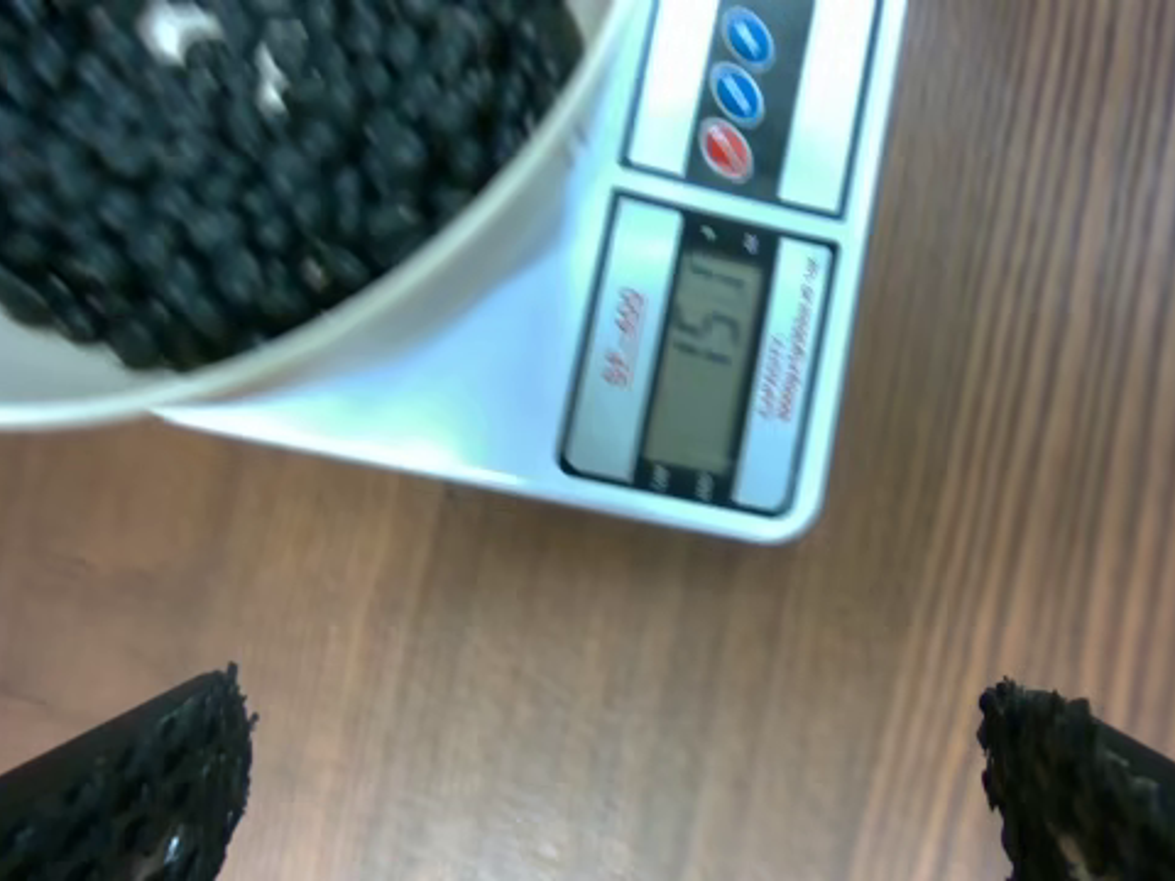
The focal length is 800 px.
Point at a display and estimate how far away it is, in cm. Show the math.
Location: (713, 321)
Endpoints: (686, 466), (725, 260)
Size in the image = √((725 - 686)² + (466 - 260)²) = 210 px
Actual size ≈ 5.0 cm
Distance = focal length · actual size / size in the image = 800 · 5.0 / 210 = 19.0 cm
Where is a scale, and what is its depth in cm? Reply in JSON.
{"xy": [620, 392], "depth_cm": 18.3}
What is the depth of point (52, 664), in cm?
19.9
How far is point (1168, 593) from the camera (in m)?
0.199
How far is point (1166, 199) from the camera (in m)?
0.208
